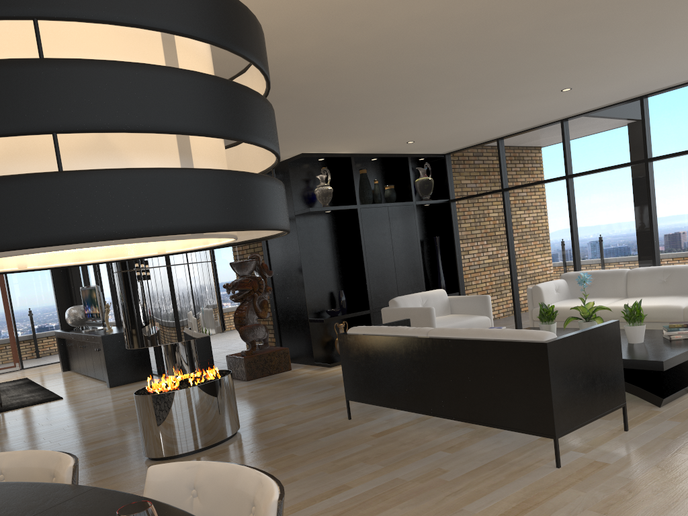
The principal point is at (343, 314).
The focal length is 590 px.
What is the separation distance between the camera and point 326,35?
3.64 meters

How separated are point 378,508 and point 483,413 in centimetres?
104

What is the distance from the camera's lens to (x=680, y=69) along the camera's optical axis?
561 centimetres

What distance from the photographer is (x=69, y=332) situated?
32.0 feet

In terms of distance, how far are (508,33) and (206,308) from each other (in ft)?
9.79

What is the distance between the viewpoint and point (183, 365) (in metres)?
4.78

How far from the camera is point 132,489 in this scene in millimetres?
4041

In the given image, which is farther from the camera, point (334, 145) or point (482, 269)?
point (482, 269)

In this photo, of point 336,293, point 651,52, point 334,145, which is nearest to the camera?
point 651,52

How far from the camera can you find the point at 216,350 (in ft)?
26.3

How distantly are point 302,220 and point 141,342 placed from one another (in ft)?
12.3

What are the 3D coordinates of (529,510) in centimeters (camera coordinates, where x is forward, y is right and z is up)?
(298, 93, -99)

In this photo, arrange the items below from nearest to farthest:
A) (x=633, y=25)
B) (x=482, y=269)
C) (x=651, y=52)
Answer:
1. (x=633, y=25)
2. (x=651, y=52)
3. (x=482, y=269)

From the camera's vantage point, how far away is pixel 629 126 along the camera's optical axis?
6776 millimetres

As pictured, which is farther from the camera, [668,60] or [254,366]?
[254,366]

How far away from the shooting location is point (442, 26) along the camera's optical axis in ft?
12.2

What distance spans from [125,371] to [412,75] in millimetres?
5822

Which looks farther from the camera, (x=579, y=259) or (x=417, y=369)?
(x=579, y=259)

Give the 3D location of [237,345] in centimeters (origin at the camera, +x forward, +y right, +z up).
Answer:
(820, -147, -43)

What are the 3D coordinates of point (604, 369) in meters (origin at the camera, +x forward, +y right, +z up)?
(3.77, 1.65, -0.35)

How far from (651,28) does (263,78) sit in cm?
453

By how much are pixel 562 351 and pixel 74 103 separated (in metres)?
3.35

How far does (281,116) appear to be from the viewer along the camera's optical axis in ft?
17.9
